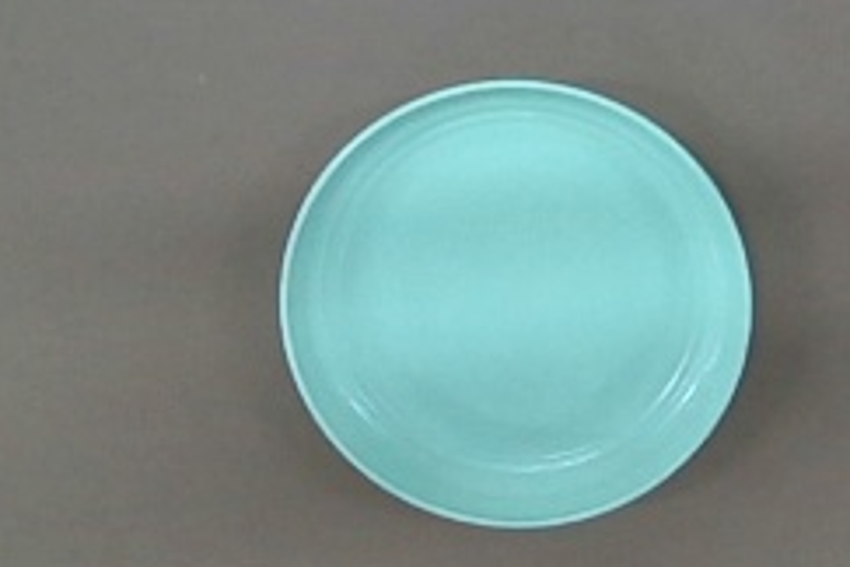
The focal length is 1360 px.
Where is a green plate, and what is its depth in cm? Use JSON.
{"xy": [519, 306], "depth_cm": 58.9}
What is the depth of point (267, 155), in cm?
57.8
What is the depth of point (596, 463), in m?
0.594
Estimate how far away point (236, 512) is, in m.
0.615
